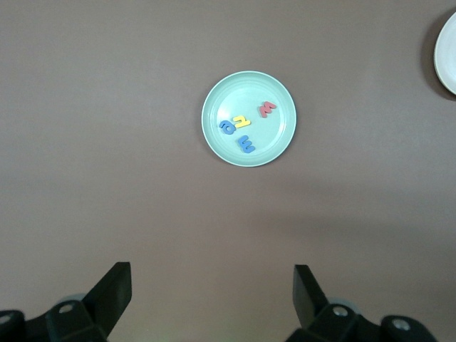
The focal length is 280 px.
Operator: I'd like to know the width of the green plate.
Robot: 7.8 inches.
Operator: How far away does the green plate sit from the point where this was shot?
Robot: 23.4 inches.
